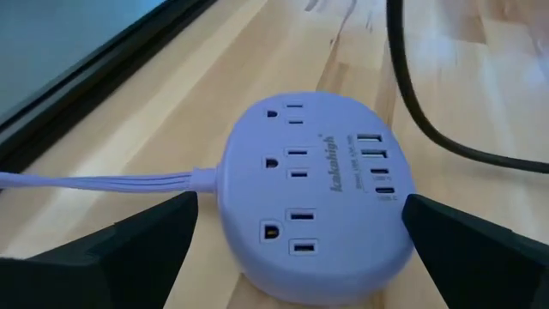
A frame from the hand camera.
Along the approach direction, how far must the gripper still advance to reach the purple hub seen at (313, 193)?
7 millimetres
